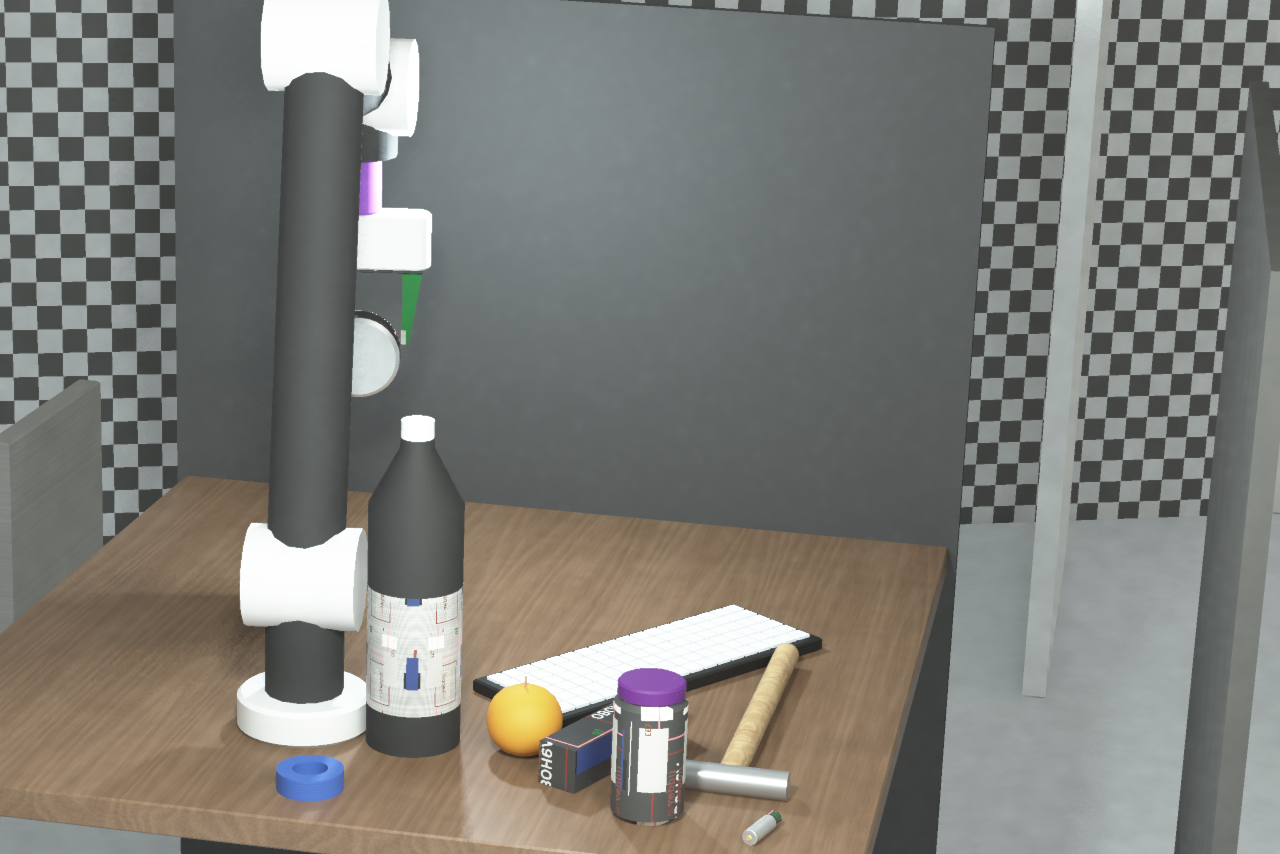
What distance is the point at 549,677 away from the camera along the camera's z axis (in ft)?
9.110

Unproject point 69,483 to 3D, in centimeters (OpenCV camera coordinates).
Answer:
(-85.7, 8.5, 427.0)

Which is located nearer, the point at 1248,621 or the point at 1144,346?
the point at 1248,621

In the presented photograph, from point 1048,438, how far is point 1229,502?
1.754 metres

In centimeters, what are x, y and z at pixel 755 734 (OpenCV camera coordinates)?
(10.7, 28.6, 264.4)

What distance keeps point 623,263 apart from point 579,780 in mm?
854

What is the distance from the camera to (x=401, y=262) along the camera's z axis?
2881 millimetres

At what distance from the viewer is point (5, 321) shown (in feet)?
15.761

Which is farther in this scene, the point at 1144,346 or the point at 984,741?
the point at 1144,346

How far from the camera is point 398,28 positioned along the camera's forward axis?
10.552 ft

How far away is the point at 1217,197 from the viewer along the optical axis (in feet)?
17.137

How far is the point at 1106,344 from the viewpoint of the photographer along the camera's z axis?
5.259 m

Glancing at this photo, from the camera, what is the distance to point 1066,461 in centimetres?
446.9

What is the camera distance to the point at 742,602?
10.024 feet

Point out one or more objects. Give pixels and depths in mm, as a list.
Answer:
- jar (649, 746): 2463 mm
- battery (761, 827): 2466 mm

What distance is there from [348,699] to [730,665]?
1.330 ft

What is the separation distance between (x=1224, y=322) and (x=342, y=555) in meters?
3.037

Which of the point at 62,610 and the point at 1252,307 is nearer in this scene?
the point at 1252,307
